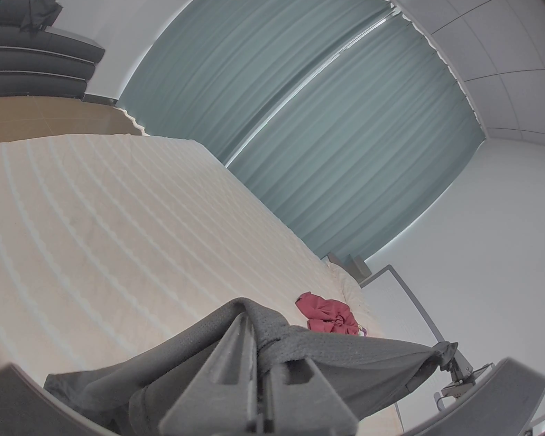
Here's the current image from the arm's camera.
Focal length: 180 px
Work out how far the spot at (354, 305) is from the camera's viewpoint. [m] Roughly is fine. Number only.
1.11
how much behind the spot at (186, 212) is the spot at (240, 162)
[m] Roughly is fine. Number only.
1.03
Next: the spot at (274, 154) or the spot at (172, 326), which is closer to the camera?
spot at (172, 326)
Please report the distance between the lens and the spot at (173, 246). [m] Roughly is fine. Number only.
0.46
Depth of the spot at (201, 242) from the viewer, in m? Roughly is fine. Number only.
0.56
